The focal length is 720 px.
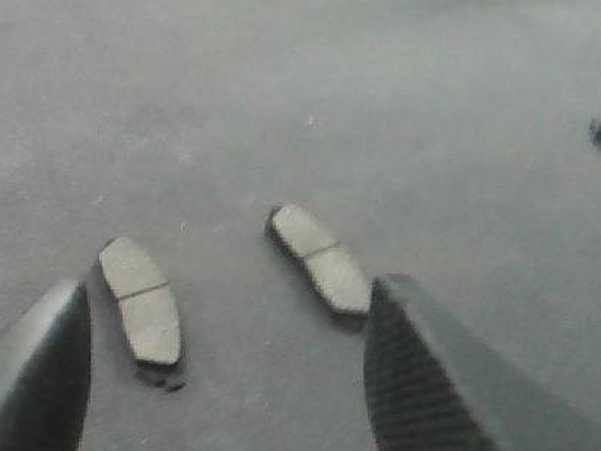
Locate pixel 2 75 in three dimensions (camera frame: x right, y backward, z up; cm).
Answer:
(-25.7, -59.3, 12.9)

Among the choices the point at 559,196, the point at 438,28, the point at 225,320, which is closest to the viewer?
the point at 225,320

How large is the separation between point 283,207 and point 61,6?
36.2 cm

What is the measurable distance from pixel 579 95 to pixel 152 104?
1.302ft

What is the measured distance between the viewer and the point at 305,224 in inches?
19.45

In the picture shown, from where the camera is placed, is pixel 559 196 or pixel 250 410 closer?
pixel 250 410

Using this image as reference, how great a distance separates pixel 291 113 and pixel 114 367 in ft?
0.934

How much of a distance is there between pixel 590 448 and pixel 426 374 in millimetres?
21

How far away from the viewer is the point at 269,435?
0.392 metres

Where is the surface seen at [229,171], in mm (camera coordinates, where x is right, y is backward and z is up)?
(-54, -541, 40)

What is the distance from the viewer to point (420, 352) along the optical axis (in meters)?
0.104

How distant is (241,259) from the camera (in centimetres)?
47.7

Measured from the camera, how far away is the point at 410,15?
776 mm

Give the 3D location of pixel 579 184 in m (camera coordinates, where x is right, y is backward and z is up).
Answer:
(0.217, -0.589, 0.033)

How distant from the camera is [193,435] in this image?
0.384 metres

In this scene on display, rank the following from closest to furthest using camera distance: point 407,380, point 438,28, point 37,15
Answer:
point 407,380 → point 37,15 → point 438,28

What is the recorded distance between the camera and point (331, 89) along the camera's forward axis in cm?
64.3

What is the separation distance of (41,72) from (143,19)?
13.3 centimetres

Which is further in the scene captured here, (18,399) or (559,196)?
(559,196)

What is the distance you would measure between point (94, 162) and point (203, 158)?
83mm

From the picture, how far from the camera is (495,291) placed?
19.39 inches

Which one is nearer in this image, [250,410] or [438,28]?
[250,410]

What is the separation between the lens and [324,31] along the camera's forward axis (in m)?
0.725
